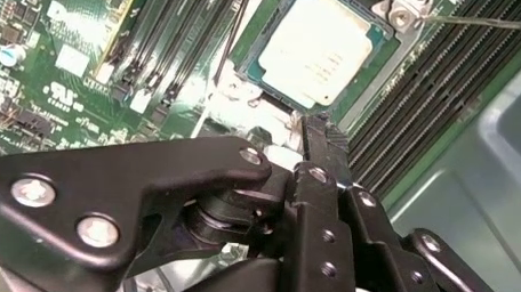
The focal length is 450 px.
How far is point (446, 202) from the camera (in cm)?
22.6
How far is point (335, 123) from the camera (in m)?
0.234
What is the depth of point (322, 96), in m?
0.219
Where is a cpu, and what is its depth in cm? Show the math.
Pixel: (319, 50)
Endpoints: (286, 95), (346, 6)
Size in the image = sqrt((346 - 286)**2 + (95 - 6)**2) = 107 px
True size ~ 4.9 cm
Distance = focal length * true size / size in the image = 450 * 4.9 / 107 = 20.6 cm
